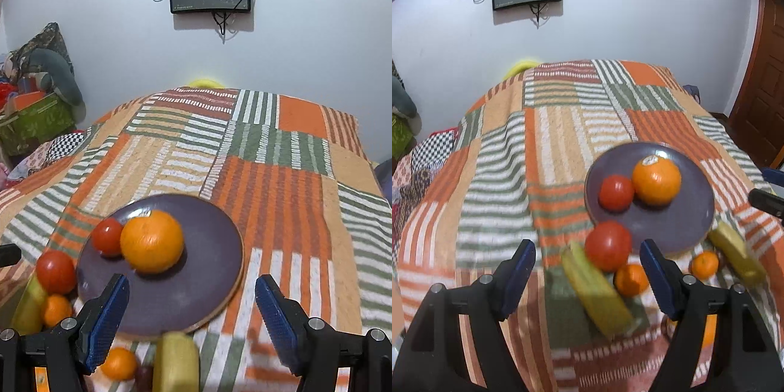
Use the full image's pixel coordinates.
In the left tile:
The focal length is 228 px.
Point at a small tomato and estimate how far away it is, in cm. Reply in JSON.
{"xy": [106, 236], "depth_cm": 24.3}
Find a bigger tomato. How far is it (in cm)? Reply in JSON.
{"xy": [55, 271], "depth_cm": 20.1}
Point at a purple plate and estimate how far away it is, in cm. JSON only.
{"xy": [205, 266], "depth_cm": 23.8}
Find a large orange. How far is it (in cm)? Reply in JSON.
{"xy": [151, 242], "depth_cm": 21.3}
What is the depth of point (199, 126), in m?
0.431
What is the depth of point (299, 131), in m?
0.416
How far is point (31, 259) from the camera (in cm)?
27.3
